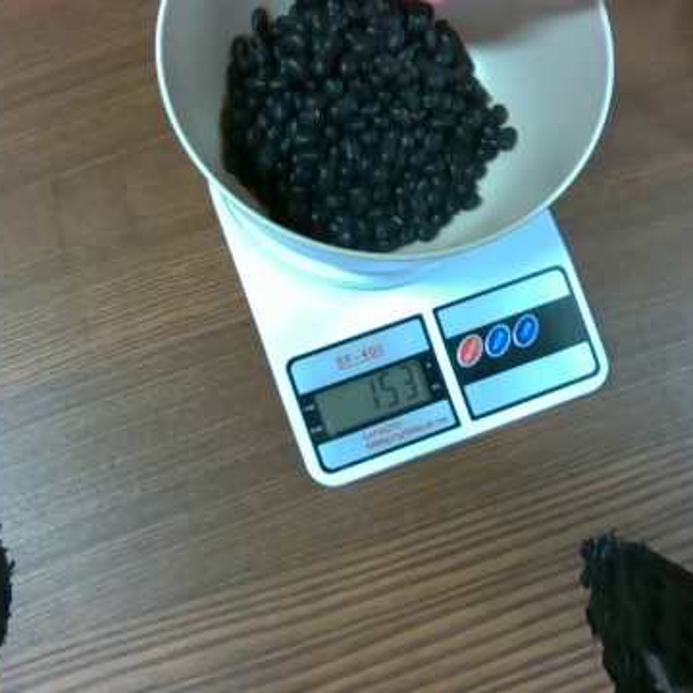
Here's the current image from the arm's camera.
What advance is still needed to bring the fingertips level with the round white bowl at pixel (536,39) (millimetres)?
225 millimetres.

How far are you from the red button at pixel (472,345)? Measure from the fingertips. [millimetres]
215 millimetres.

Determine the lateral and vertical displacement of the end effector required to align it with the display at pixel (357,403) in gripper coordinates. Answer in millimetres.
Right 20 millimetres, then down 77 millimetres.

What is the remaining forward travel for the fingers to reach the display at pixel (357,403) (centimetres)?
17.7 centimetres.

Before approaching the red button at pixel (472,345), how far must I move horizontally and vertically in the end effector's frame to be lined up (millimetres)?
Right 75 millimetres, then down 56 millimetres.

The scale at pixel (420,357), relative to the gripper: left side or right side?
Right.

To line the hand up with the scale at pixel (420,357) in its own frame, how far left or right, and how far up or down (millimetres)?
Right 50 millimetres, then down 60 millimetres.

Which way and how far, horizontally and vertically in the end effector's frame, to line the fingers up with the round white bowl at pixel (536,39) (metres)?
Right 0.095 metres, then up 0.074 metres.

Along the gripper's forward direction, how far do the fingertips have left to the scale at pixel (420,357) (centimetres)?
18.9 centimetres.

